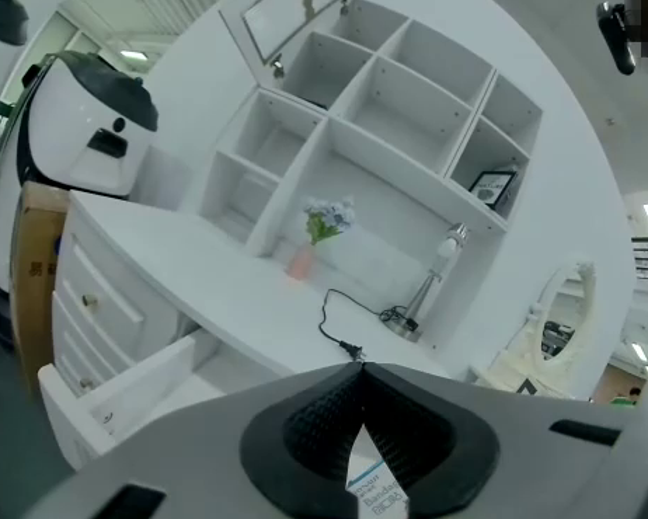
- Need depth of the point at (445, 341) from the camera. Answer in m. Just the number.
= 0.606
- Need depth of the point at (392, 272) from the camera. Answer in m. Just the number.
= 0.819
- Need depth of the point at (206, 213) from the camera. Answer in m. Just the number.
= 0.746
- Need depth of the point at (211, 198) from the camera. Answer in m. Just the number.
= 0.724
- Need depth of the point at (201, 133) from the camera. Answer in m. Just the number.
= 0.875
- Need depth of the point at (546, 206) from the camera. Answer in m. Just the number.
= 0.711
